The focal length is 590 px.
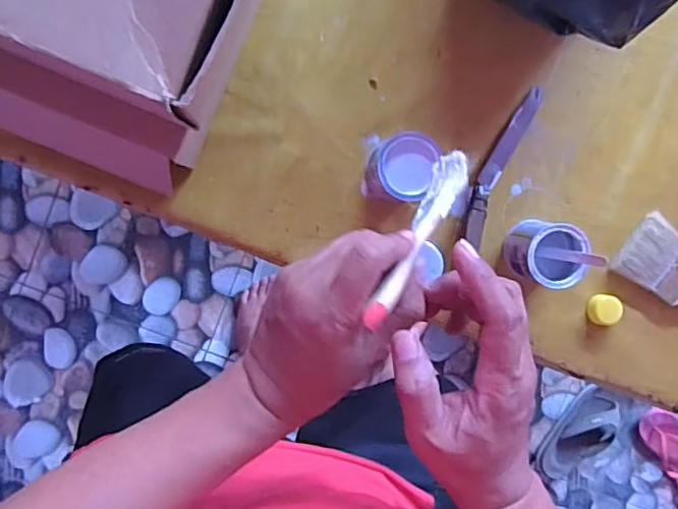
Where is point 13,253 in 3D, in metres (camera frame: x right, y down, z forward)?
(-0.668, -0.001, 1.211)

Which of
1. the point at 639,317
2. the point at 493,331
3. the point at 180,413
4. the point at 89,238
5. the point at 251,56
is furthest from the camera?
the point at 89,238

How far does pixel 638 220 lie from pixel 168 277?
948 mm

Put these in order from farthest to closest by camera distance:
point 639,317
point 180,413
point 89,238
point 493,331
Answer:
point 89,238 → point 639,317 → point 180,413 → point 493,331

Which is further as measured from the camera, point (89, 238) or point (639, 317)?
point (89, 238)

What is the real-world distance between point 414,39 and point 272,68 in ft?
0.43

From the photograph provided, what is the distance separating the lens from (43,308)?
1.24m

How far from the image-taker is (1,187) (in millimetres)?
1194

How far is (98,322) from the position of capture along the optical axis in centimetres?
124.6

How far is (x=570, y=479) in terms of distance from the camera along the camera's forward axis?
1363mm

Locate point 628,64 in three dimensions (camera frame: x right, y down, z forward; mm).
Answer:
(275, -180, 559)

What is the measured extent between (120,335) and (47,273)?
0.20 m

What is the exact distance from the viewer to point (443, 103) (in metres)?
0.55

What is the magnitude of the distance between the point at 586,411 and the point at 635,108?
96.7 cm

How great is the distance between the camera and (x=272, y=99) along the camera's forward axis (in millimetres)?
527

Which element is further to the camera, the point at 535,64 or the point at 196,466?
the point at 535,64

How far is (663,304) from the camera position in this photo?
1.907 ft

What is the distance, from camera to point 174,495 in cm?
33.7

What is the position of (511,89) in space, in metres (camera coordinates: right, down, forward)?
(0.159, -0.153, 0.544)

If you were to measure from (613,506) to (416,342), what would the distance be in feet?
4.39

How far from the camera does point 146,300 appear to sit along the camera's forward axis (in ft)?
4.11

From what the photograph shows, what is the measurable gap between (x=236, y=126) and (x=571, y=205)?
12.82 inches

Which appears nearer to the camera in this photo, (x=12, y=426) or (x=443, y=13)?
(x=443, y=13)
